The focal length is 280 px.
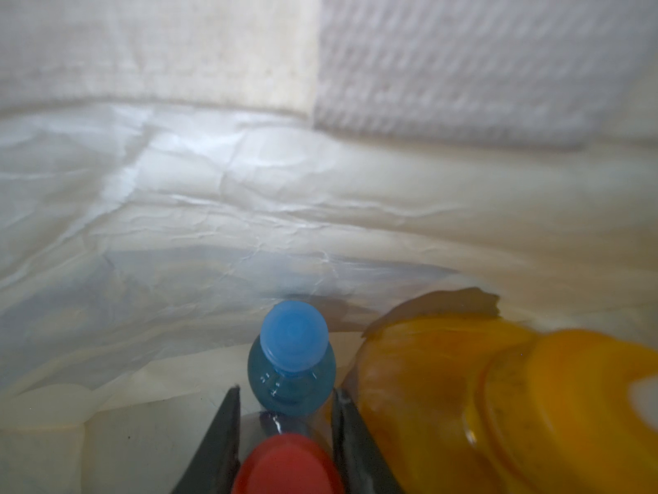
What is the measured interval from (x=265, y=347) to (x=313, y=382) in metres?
0.03

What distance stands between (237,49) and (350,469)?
3.64 inches

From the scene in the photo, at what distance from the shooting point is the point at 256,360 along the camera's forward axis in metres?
0.13

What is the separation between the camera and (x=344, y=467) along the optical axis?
3.28 inches

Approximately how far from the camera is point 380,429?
11.0 cm

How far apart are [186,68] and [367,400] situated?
12.3cm

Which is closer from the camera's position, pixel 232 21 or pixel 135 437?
pixel 232 21

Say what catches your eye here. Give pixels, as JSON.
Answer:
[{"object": "big orange bottle", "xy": [515, 406]}]

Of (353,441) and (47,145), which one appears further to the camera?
(353,441)

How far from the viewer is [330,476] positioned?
73 mm

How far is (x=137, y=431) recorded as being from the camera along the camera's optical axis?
222 mm

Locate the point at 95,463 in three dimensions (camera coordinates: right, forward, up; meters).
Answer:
(-0.195, 0.207, -0.169)

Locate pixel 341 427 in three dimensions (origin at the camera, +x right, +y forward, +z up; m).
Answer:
(0.003, 0.084, -0.050)

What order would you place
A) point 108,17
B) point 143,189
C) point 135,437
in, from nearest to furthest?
point 108,17
point 143,189
point 135,437

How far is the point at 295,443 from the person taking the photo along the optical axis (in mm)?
75

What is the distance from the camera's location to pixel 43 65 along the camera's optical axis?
0.130ft

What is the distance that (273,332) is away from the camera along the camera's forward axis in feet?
0.40
